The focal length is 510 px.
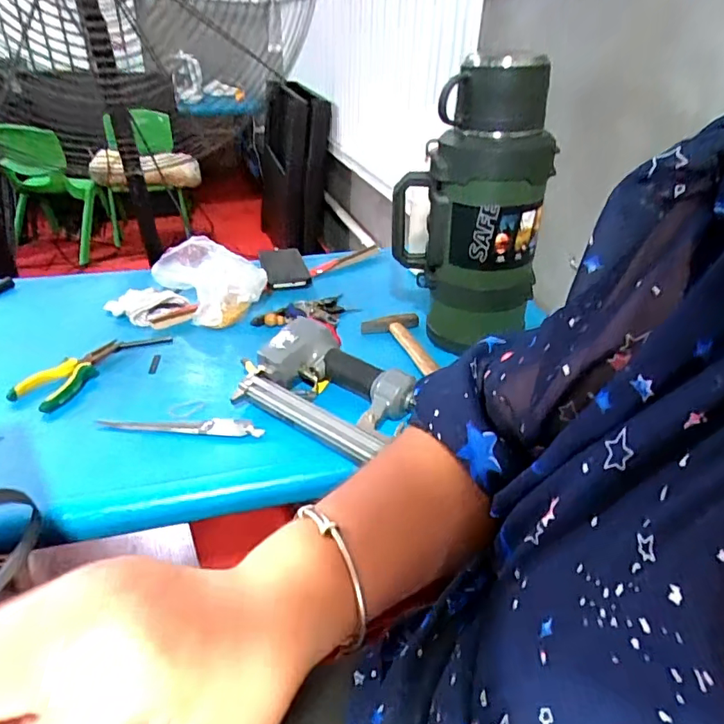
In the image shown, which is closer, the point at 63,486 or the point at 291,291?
the point at 63,486

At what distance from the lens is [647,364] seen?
0.205 metres

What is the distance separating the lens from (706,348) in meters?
0.192

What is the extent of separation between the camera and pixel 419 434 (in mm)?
329

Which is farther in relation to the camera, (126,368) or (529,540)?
(126,368)

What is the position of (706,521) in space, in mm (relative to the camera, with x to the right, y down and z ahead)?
(116, 53, 171)

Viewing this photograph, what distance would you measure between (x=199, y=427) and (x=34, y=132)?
236.9 centimetres

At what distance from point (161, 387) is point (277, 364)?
167 mm

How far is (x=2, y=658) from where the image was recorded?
146 millimetres

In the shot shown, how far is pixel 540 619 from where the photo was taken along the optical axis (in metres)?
0.214

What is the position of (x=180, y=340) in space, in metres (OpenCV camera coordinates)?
(-0.272, -0.032, 0.765)

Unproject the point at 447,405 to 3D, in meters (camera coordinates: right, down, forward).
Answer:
(0.054, 0.027, 0.318)

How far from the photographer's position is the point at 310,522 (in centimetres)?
25.2

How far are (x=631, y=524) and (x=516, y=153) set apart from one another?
51.4 cm

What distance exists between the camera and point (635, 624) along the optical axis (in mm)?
174

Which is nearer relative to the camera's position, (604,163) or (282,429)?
(282,429)

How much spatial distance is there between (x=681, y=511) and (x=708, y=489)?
0.48 inches

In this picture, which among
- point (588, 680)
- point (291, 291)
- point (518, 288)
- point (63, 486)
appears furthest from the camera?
point (291, 291)

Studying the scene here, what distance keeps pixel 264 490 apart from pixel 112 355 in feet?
1.137

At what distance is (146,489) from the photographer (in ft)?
1.743

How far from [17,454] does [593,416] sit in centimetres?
57.7

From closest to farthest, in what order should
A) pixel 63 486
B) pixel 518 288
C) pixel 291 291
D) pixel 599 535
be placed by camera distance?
pixel 599 535, pixel 63 486, pixel 518 288, pixel 291 291

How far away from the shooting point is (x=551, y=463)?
24.0cm
